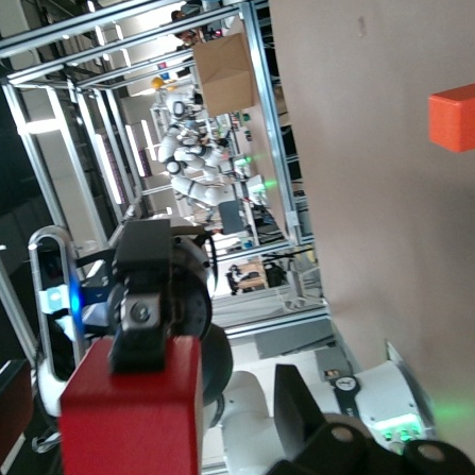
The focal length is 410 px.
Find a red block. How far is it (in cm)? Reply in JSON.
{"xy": [470, 116], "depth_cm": 37.4}
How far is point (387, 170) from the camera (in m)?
0.680
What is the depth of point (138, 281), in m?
0.190
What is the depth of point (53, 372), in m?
0.347
